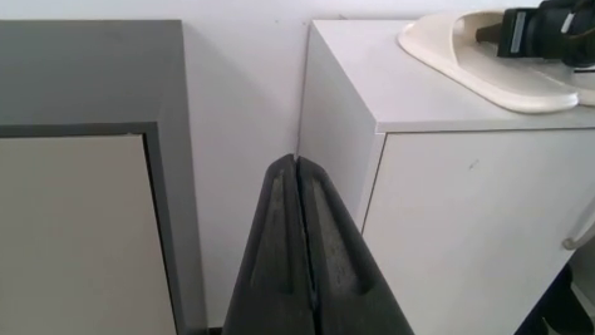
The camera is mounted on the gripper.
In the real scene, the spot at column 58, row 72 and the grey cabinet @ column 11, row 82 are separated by 0.045 m, point to point.
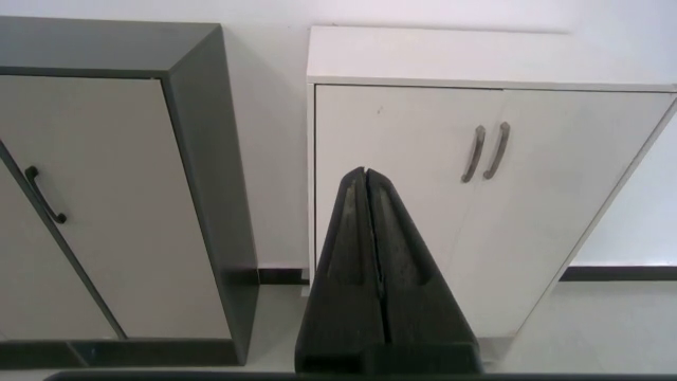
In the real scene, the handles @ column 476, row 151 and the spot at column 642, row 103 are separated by 0.248 m, point to point.
